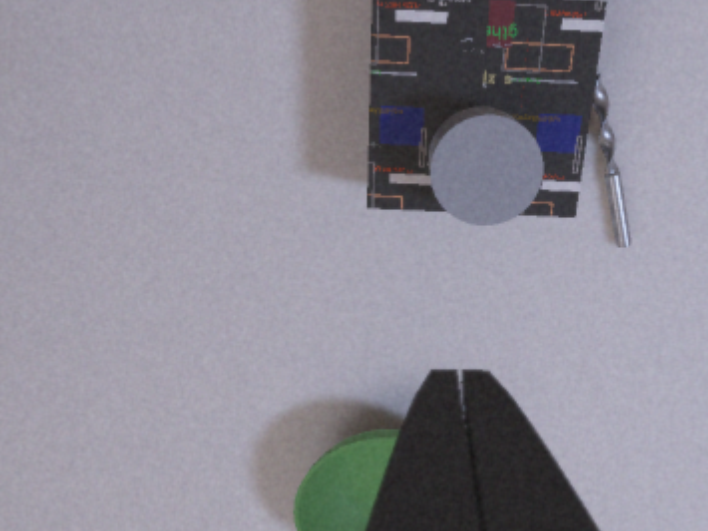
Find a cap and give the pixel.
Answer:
[485,166]

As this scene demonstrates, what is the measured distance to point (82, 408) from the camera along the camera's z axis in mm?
455

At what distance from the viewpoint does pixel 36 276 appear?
1.366ft

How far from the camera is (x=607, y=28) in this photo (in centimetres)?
32.3

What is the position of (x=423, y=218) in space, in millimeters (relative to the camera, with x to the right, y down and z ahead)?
(46, -30, 377)

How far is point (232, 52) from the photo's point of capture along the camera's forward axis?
13.73 inches

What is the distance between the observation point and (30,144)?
0.382 metres

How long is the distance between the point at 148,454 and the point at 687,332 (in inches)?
15.70

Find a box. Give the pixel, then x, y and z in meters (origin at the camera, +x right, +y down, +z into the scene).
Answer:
(475, 68), at (0.063, -0.100, 0.292)

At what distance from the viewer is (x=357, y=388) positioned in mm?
430

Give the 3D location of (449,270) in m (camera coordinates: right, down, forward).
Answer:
(0.065, 0.003, 0.389)

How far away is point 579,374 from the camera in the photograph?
0.411 m

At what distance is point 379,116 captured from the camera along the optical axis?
0.306m
